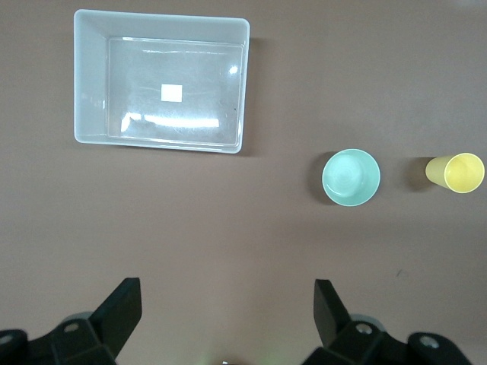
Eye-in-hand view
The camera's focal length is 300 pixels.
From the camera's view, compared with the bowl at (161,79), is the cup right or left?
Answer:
right
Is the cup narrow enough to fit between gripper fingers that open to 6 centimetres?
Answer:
Nope.
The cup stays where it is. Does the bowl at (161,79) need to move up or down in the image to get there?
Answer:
down
